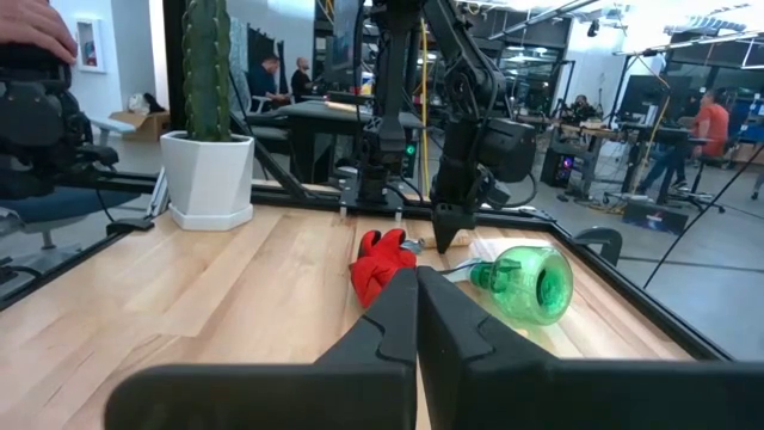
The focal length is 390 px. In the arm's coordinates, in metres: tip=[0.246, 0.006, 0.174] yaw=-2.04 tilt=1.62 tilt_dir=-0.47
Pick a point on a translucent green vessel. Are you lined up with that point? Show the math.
Translucent green vessel: pixel (527, 280)
Going straight down, the gripper lands: below the picture
Error right in the picture ≈ 0.166 m
Error up in the picture ≈ 0.281 m
Picture right, in the arm's axes = (cos(yaw), sin(yaw)) = (cos(-2.04), sin(-2.04)) = (-0.452, -0.892)
Picture up, in the arm's axes = (-sin(yaw), cos(yaw)) = (0.892, -0.452)
Move = error right · picture right + error up · picture up = 0.166 · (-0.452, -0.892) + 0.281 · (0.892, -0.452) = (0.176, -0.275) m
Goal = tip + move = (0.246, 0.006) + (0.176, -0.275) = (0.422, -0.269) m
Length of the move = √(0.176² + (-0.275)²) = 0.326 m
Lined up (within 0.02 m)? 0.326 ≥ 0.02, so no
